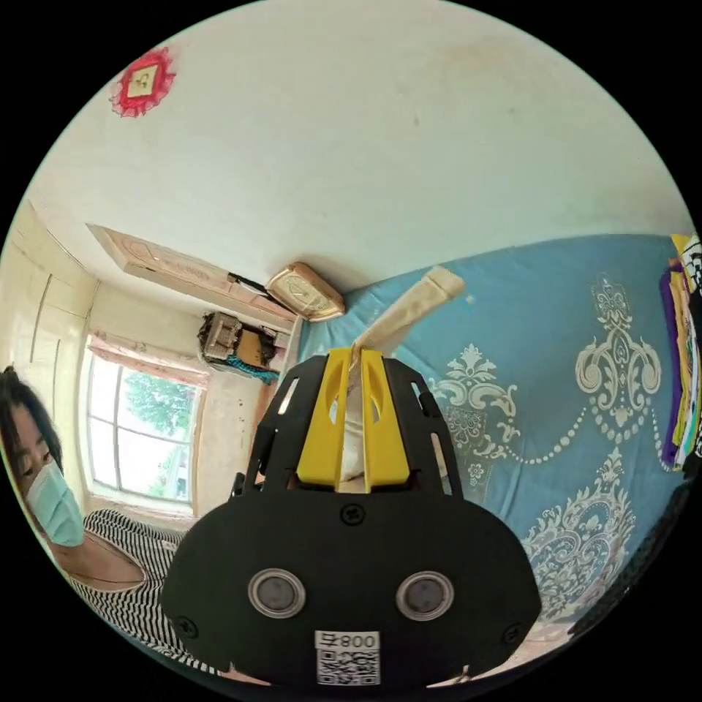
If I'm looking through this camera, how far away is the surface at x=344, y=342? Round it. 88 cm
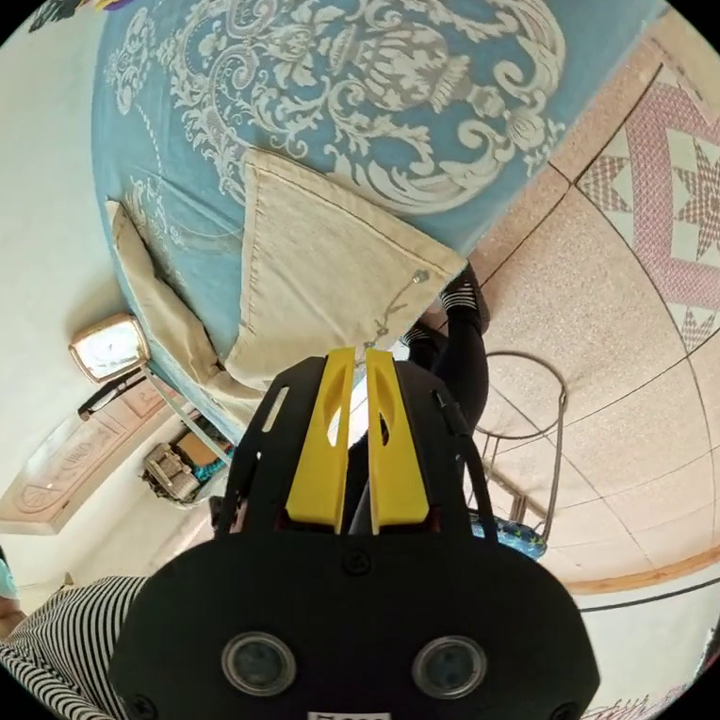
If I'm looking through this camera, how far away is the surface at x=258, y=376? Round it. 43 cm
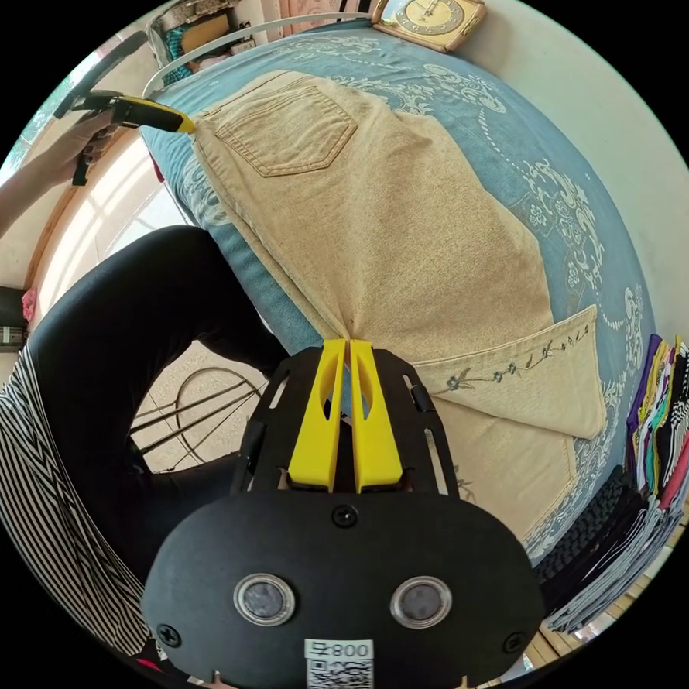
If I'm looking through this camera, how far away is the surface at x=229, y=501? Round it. 4 cm
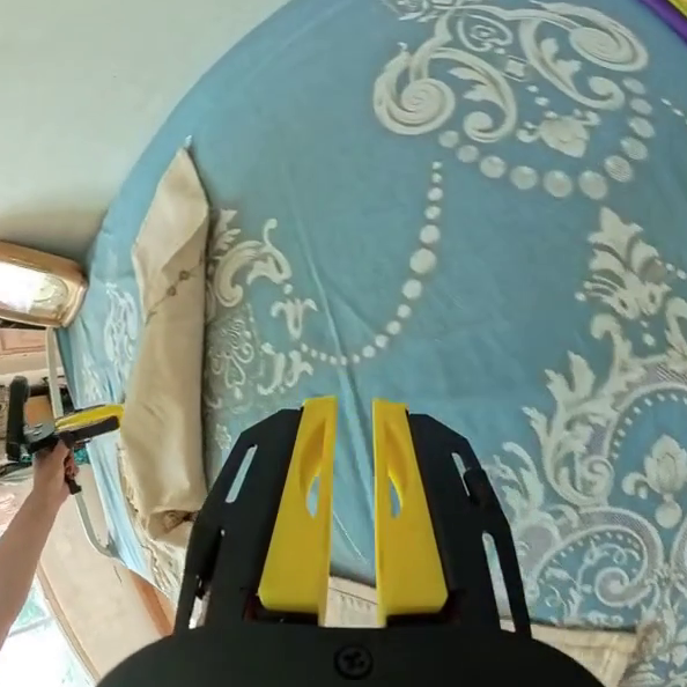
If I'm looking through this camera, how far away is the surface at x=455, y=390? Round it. 20 cm
